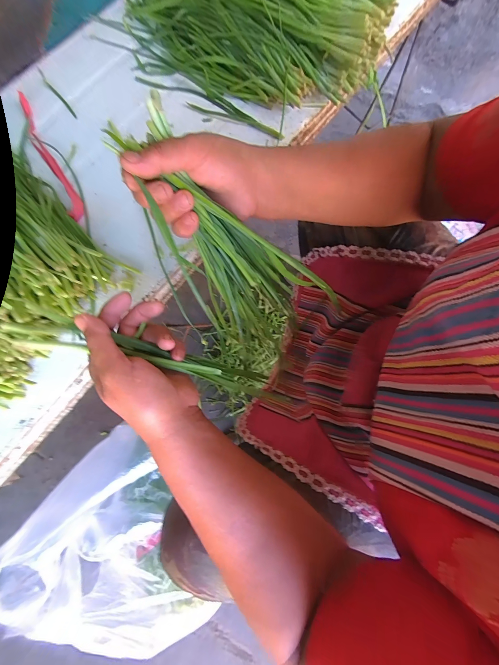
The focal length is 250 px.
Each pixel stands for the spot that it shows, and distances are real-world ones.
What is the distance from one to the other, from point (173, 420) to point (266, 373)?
1.857 feet

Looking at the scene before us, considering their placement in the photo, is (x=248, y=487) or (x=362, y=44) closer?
(x=248, y=487)

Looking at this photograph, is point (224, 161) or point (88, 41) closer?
point (224, 161)

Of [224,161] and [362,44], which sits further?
[362,44]

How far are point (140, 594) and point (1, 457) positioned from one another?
428 mm

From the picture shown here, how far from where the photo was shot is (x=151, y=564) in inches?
21.27

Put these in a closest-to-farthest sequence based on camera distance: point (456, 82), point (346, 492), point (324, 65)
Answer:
1. point (346, 492)
2. point (324, 65)
3. point (456, 82)

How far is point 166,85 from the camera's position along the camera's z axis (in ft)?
1.31

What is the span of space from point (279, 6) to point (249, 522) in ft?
2.00

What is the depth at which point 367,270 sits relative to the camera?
0.35m

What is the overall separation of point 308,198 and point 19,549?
29.02 inches

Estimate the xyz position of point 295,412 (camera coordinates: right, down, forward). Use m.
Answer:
(0.081, 0.139, 0.426)

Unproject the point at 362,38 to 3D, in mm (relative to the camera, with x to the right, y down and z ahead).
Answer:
(144, -375, 314)

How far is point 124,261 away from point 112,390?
8.39 inches

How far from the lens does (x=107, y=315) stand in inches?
8.65

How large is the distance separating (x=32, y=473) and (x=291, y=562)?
864mm

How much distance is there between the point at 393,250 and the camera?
32.9 cm

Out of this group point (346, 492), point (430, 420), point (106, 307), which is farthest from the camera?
point (346, 492)

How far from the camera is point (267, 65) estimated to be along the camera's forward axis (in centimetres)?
35.3

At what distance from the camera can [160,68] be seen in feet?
1.32

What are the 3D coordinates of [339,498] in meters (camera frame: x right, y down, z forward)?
(0.100, 0.185, 0.274)

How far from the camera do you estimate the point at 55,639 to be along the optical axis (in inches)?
16.67

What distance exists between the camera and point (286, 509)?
210 millimetres
